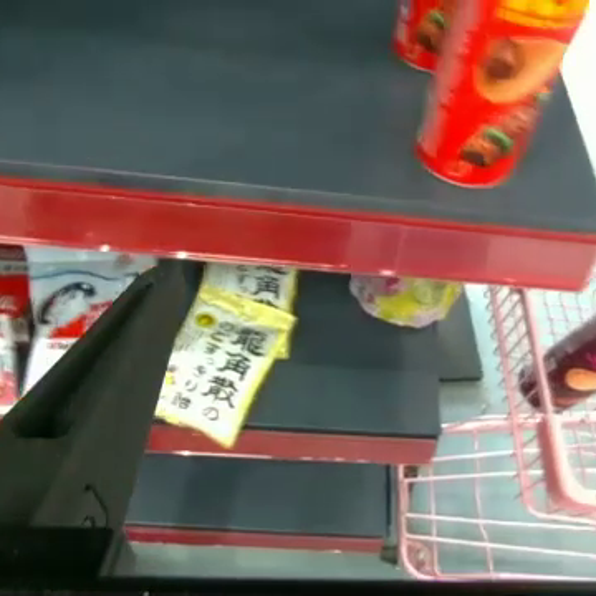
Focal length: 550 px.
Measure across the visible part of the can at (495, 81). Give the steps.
Physical size ≈ 6.0 cm
Endpoints: (441, 58), (543, 102)
Size in pixels = √((543 − 441)² + (102 − 58)²) = 111 px
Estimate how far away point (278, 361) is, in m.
0.721
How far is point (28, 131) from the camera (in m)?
0.327
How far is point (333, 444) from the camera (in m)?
0.686
